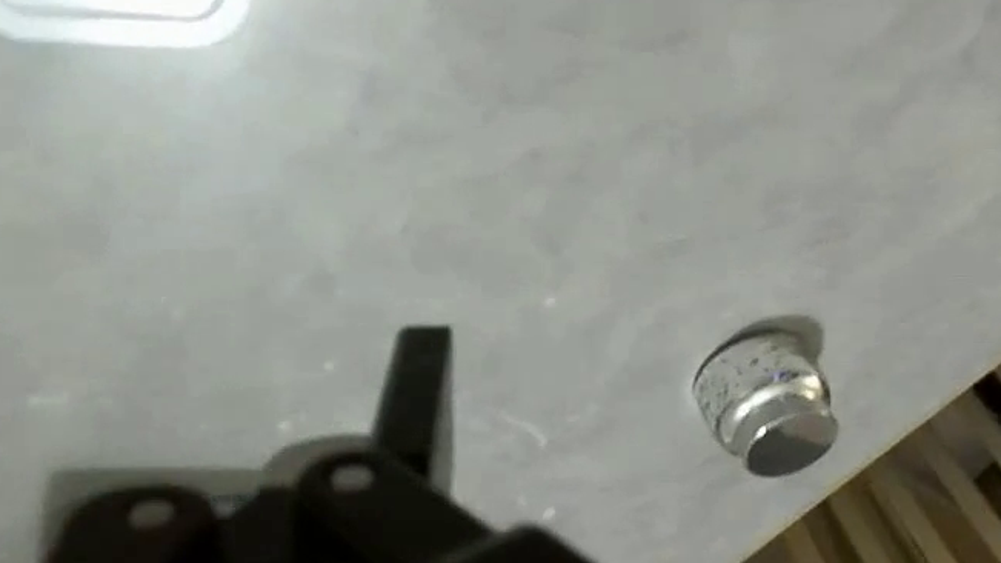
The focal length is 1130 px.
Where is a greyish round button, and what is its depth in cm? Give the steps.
Position in the image: (757, 385)
Edges: (715, 436), (820, 373)
Apparent size = √((820 - 715)² + (436 - 373)²) = 122 px
True size ≈ 7.8 cm
Depth = focal length × true size / apparent size = 1130 × 7.8 / 122 = 72.2 cm
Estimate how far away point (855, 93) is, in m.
0.598
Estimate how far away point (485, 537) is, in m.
0.100
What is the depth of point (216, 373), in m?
0.612
